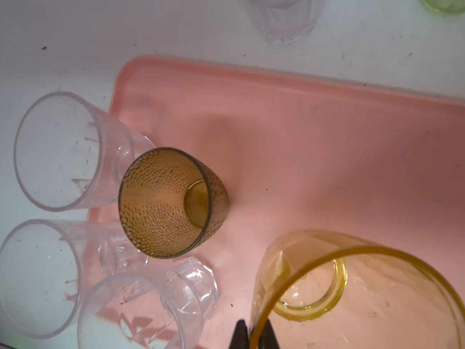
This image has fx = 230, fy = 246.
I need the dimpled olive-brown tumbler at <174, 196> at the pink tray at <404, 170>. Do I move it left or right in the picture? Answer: right
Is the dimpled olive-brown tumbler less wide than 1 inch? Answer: No
